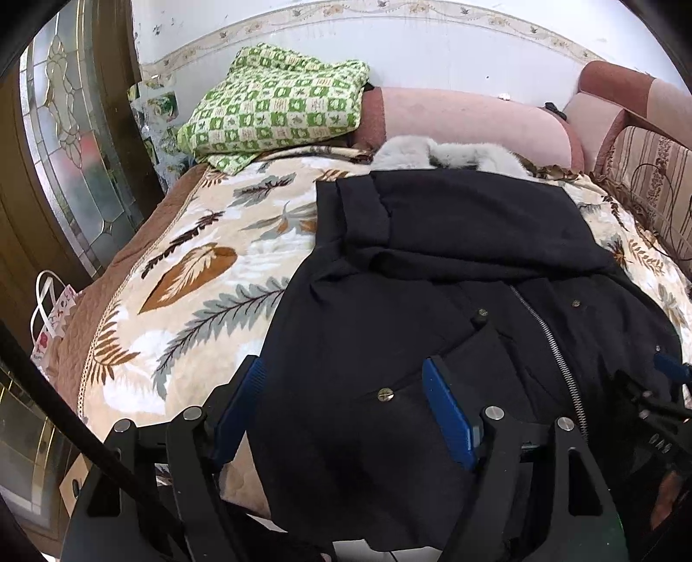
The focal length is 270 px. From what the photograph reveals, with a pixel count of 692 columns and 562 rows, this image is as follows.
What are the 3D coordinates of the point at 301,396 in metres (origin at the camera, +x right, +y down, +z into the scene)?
(-0.031, 0.078, 0.180)

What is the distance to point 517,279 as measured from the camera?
26.6 cm

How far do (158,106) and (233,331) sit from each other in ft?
3.18

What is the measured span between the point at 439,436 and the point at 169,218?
0.64 meters

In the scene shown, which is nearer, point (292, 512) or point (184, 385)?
point (292, 512)

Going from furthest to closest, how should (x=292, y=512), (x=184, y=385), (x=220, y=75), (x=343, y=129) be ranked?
1. (x=220, y=75)
2. (x=343, y=129)
3. (x=184, y=385)
4. (x=292, y=512)

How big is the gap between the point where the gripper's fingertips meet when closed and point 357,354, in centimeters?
7.3

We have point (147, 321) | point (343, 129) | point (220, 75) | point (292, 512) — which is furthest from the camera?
point (220, 75)

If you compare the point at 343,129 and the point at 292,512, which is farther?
the point at 343,129

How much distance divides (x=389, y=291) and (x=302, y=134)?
1.711ft

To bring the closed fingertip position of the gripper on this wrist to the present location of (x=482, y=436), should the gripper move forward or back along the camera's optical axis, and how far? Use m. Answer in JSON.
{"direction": "back", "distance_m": 0.068}

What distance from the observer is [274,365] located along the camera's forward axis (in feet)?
0.65

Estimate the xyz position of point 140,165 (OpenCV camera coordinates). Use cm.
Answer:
(-80.8, -48.8, 74.0)

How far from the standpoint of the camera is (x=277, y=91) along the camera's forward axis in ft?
1.69

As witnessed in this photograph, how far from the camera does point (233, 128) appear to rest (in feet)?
1.84

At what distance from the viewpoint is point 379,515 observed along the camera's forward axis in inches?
4.69

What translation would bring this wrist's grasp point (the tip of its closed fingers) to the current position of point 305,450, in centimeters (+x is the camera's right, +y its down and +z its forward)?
(-2.6, 7.4, 2.3)

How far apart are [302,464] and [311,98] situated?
670 mm

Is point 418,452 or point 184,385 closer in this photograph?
point 418,452

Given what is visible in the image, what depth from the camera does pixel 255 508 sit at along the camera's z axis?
142mm

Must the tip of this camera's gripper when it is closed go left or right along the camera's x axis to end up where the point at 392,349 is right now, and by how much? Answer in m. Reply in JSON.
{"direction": "right", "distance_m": 0.037}

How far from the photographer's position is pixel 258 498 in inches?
5.81

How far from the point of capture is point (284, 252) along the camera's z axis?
36.2cm

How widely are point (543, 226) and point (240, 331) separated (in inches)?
14.97

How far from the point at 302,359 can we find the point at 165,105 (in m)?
1.05

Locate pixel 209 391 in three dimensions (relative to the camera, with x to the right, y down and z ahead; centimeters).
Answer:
(-12.7, 9.7, 21.5)

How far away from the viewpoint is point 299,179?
0.56 meters
